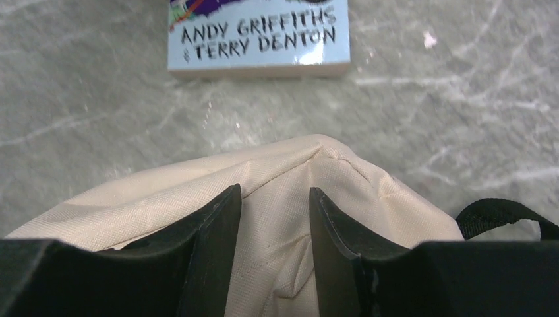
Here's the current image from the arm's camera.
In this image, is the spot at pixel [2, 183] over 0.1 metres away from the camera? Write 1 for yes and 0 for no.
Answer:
1
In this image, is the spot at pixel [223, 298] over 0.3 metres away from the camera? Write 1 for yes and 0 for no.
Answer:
0
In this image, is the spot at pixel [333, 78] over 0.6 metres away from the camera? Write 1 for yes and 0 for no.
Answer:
0
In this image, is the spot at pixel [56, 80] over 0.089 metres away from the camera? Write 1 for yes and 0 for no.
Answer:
1
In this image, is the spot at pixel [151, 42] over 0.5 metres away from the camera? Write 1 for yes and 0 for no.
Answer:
0
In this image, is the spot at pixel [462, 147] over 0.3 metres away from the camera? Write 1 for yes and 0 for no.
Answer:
0
